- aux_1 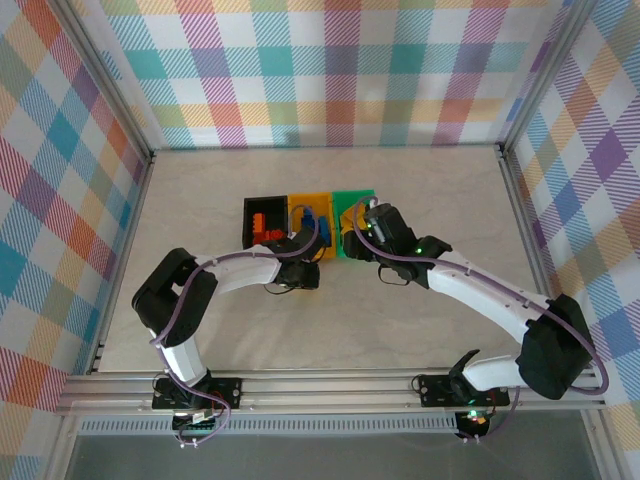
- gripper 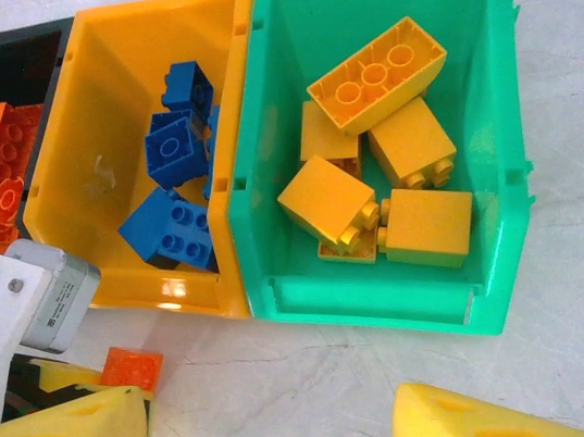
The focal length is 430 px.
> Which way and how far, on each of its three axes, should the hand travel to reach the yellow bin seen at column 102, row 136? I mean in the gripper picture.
4.1 inches to the left, 0.6 inches up and 8.3 inches forward from the fingertips.
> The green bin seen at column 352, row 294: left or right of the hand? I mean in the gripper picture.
Pretty sure it's right.
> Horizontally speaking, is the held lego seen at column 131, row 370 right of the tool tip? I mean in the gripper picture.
nope
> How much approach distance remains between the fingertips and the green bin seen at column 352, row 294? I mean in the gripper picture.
That'd be 4.1 inches.
